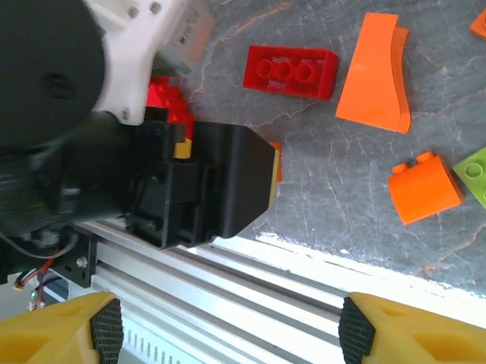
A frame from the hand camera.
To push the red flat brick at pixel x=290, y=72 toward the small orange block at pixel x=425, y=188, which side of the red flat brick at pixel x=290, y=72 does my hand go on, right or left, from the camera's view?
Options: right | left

left

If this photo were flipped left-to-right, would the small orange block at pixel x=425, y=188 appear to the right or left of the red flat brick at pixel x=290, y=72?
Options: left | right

left

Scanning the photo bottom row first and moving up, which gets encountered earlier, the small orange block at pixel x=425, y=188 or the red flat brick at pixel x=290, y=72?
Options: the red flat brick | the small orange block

the small orange block

